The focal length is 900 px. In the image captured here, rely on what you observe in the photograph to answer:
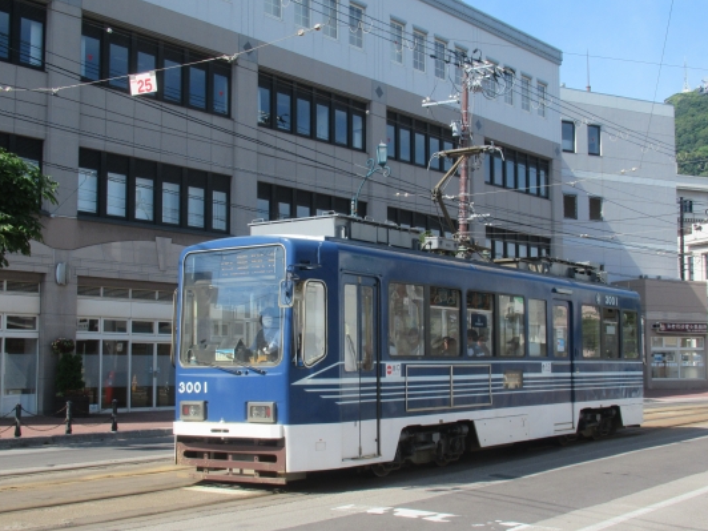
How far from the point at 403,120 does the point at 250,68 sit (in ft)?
28.3

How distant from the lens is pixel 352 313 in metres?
11.4

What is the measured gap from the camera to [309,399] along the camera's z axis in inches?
421

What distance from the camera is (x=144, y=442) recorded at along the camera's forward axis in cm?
2050

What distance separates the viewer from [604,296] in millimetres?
17968

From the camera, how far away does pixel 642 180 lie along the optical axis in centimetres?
5258

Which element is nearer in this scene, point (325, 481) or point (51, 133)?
point (325, 481)

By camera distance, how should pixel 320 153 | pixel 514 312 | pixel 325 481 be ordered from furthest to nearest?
pixel 320 153 > pixel 514 312 > pixel 325 481

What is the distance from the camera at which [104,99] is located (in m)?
27.2

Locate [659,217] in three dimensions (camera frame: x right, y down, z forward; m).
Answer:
(18.31, -2.87, 53.32)

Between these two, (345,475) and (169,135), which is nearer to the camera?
(345,475)

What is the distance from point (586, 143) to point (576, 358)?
35964 mm

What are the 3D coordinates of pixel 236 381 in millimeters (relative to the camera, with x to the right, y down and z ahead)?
(-1428, 1406, 10920)

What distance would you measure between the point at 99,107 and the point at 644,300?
31.4 meters

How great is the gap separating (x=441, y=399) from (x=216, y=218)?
62.2 feet

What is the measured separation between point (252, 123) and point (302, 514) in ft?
75.5

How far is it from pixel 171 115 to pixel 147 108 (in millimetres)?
907

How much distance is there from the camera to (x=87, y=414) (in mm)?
25718

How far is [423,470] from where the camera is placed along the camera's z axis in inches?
515

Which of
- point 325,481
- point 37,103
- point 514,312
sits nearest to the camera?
point 325,481

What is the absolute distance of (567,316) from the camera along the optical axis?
16404 millimetres

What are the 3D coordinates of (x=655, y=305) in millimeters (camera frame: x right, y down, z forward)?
(16350, 2164, 48173)

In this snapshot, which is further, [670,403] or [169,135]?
[670,403]
